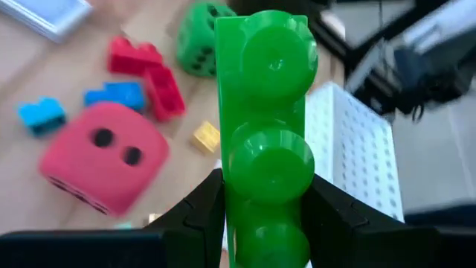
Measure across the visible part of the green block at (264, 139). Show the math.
Actual size: about 3.0 cm
Edge pixels: (221, 142), (303, 138)
Size in pixels = sqrt((303 - 221)^2 + (142 - 138)^2) = 82 px
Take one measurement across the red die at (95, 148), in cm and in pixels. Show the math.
Actual size: about 7.9 cm
Edge pixels: (65, 126), (146, 185)
Size in pixels = sqrt((146 - 65)^2 + (185 - 126)^2) = 100 px
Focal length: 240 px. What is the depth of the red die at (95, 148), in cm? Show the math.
Depth = focal length * actual size / size in pixels = 240 * 7.9 / 100 = 19.0 cm
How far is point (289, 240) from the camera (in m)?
0.078
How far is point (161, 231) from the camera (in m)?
0.036
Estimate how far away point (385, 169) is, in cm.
35.7
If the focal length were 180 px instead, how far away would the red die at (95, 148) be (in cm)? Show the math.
Depth = focal length * actual size / size in pixels = 180 * 7.9 / 100 = 14.2 cm
